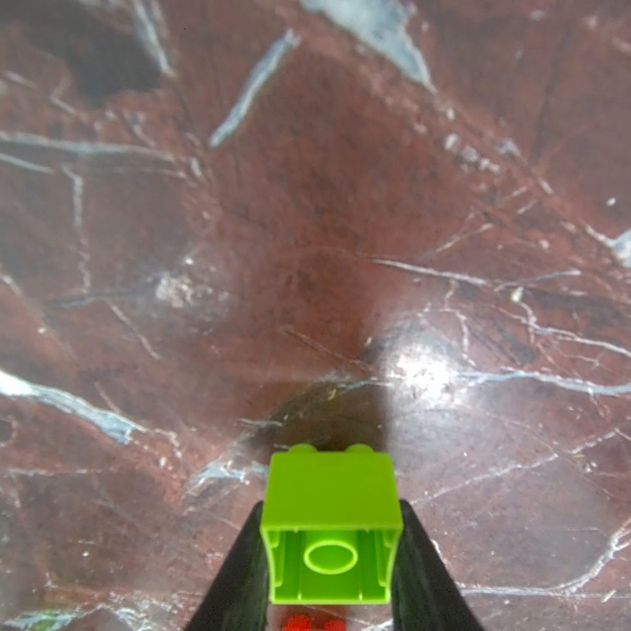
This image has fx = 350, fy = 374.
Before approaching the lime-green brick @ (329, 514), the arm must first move 1 millimeter left and 15 millimeters up.
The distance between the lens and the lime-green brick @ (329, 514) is 79 millimeters.
